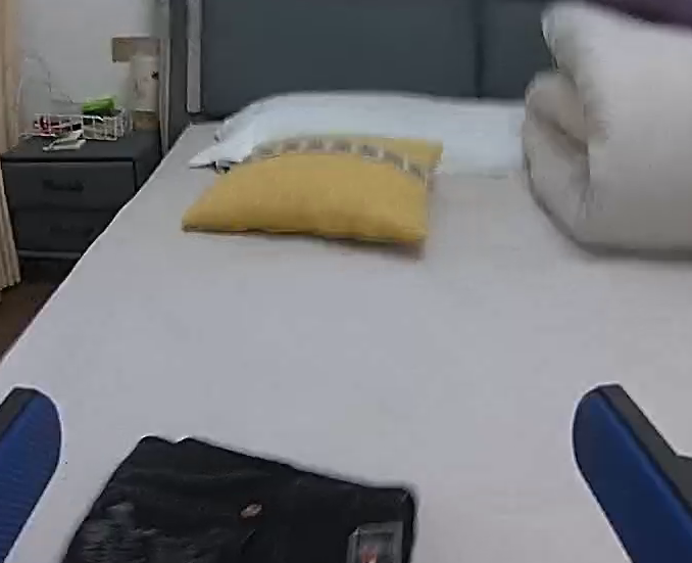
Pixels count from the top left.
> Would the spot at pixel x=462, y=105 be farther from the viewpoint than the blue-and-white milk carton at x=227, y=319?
Not in this picture
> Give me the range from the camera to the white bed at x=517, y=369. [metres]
0.753
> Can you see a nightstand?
Yes
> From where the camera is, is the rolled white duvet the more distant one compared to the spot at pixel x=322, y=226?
No
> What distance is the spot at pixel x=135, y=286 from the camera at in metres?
0.908
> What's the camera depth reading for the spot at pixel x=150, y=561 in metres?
0.420
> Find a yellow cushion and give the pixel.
x=313, y=195
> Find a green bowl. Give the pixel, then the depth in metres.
Not in frame
